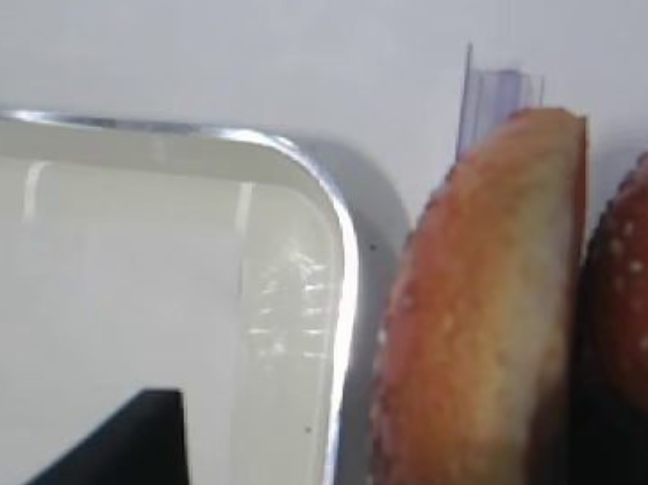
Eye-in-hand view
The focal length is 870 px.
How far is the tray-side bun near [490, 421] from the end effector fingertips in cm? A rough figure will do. 3 centimeters
